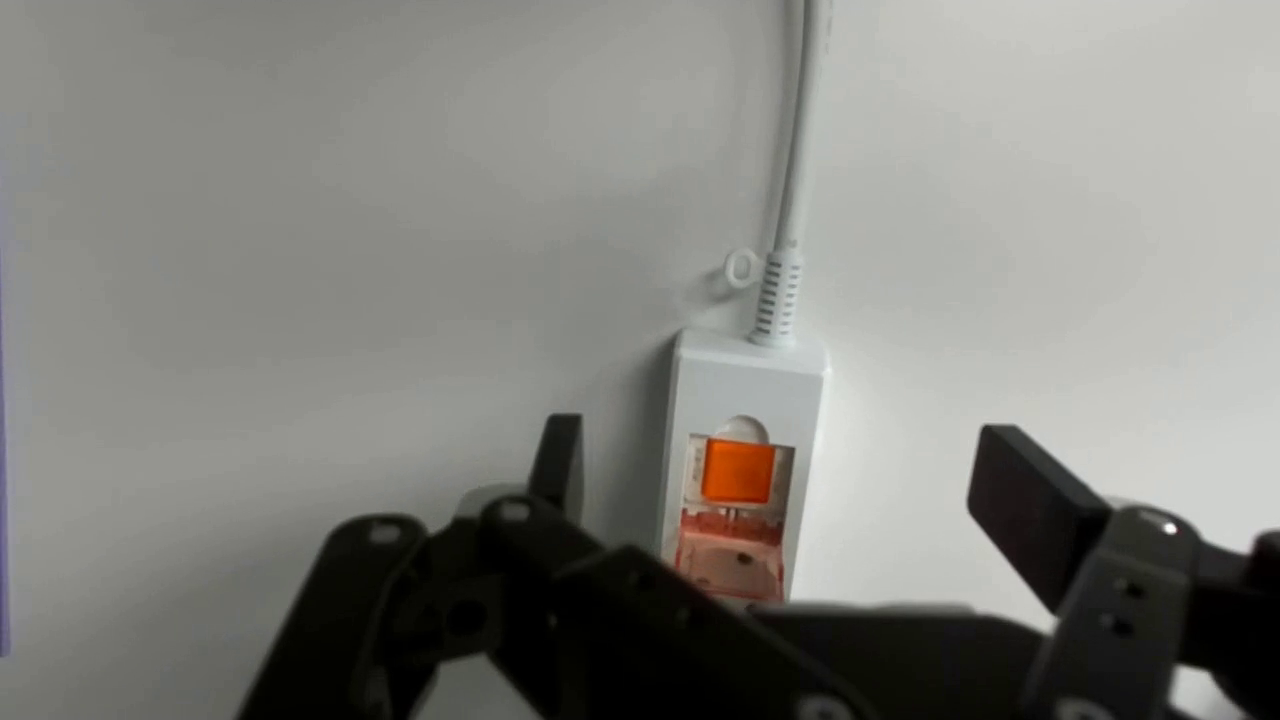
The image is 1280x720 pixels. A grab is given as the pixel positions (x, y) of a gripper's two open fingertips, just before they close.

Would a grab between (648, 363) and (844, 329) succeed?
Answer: Yes

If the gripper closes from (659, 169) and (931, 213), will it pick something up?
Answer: No

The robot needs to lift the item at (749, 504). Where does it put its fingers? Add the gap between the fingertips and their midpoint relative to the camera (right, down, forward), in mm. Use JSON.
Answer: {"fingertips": [[651, 322], [859, 350]], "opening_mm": 70, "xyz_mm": [37, -9, 248]}

